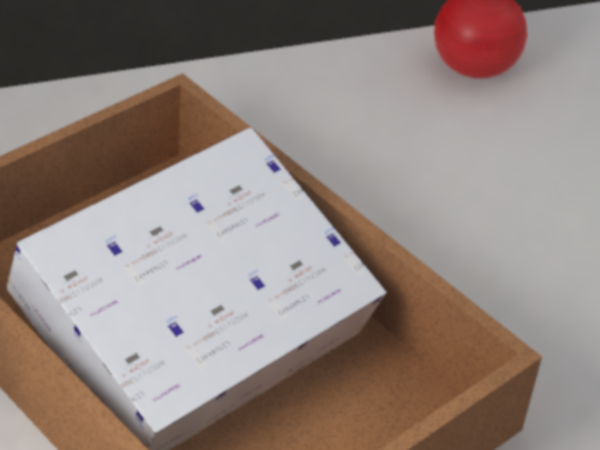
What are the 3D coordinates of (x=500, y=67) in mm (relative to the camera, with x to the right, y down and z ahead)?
(174, -137, 1286)

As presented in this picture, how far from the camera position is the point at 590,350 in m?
1.086

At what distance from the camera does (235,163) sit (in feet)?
3.449

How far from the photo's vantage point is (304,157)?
1.222 m

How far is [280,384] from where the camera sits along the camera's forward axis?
103.6 cm

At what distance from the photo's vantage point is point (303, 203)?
1050 mm

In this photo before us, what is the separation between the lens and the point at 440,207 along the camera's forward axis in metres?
1.189

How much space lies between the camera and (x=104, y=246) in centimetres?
98.4

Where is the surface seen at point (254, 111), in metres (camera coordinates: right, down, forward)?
(-0.039, -0.097, 1.263)

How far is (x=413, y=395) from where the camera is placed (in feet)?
3.404

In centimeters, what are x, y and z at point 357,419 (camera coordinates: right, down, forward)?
(3.9, 13.3, 101.8)

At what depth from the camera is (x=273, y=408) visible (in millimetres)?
1020
